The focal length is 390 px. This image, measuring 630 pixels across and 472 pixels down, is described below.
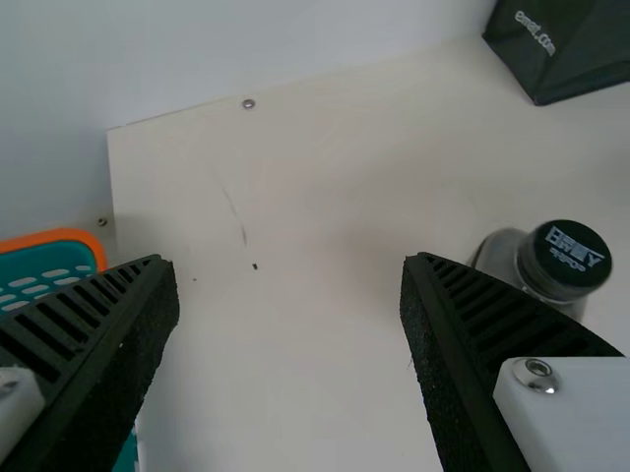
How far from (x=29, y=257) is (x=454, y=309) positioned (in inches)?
15.67

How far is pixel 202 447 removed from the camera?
30.6 cm

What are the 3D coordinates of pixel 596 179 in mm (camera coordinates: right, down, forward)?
(294, -53, 398)

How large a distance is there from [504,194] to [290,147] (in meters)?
0.232

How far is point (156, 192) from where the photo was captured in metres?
0.413

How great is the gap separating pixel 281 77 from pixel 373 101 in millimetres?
116

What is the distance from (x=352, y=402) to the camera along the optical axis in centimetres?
31.6

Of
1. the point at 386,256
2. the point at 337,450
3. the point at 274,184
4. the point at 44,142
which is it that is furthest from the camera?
the point at 44,142

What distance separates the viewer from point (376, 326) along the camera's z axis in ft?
1.123

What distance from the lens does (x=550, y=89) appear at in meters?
0.430

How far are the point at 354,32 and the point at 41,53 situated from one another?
32.2 cm

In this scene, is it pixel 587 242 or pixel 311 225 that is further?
pixel 311 225

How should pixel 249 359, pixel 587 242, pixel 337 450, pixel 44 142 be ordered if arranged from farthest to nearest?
1. pixel 44 142
2. pixel 249 359
3. pixel 337 450
4. pixel 587 242

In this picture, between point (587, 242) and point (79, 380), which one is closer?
point (79, 380)

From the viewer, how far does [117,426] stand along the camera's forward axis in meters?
0.081

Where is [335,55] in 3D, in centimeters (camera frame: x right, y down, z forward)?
(2.4, -21.1, 46.1)

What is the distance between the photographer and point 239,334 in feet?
1.129

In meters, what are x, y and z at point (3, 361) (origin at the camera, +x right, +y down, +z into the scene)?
(-0.061, 0.025, 0.074)

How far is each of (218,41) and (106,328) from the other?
39.0cm

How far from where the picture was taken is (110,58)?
38.2 cm

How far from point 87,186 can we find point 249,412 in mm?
386

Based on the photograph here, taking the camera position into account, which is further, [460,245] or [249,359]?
[460,245]

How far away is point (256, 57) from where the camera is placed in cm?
43.2
